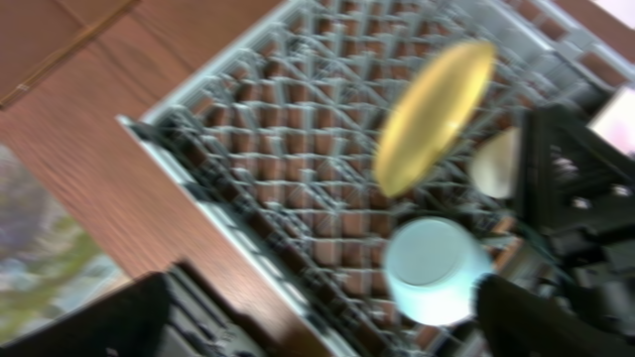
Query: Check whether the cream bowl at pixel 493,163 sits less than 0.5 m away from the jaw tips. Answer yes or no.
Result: Yes
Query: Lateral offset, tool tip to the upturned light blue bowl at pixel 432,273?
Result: Right: 0.113 m
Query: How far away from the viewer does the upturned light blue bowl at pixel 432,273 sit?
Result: About 0.325 m
